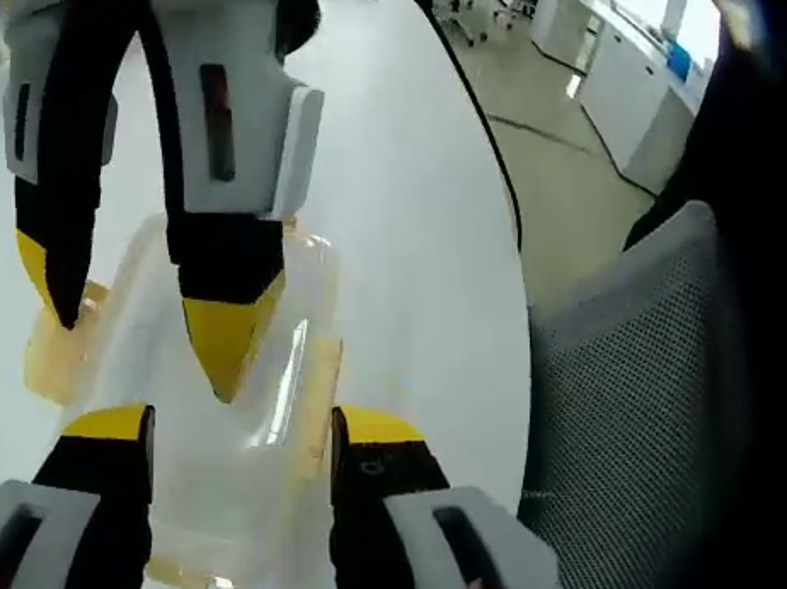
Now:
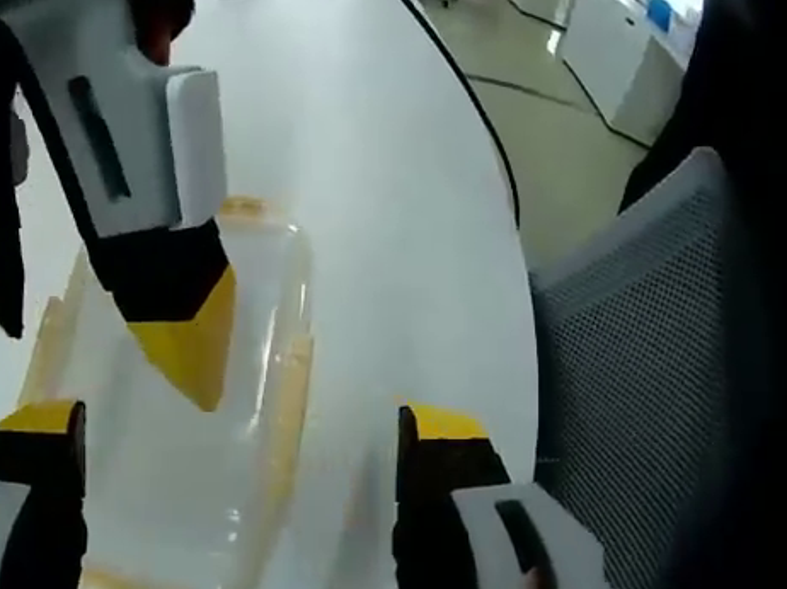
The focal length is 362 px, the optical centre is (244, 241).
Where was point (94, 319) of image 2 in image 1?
[131, 310]
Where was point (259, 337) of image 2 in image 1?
[289, 336]
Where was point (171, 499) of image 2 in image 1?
[193, 484]
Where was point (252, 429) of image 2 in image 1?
[276, 422]
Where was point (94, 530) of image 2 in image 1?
hidden
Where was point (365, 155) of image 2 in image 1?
[391, 184]
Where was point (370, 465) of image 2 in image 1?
hidden
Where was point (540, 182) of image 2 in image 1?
[548, 224]
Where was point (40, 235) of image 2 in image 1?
hidden
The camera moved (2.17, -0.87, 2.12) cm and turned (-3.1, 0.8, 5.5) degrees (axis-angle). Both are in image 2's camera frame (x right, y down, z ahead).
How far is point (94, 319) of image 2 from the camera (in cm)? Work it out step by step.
Same point in image 1: (131, 310)
Lens distortion: too large to triangulate
Depth by eye ≈ 22.2 cm
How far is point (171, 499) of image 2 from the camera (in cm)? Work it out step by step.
Same point in image 1: (193, 484)
Lens distortion: too large to triangulate
Depth by eye ≈ 15.9 cm
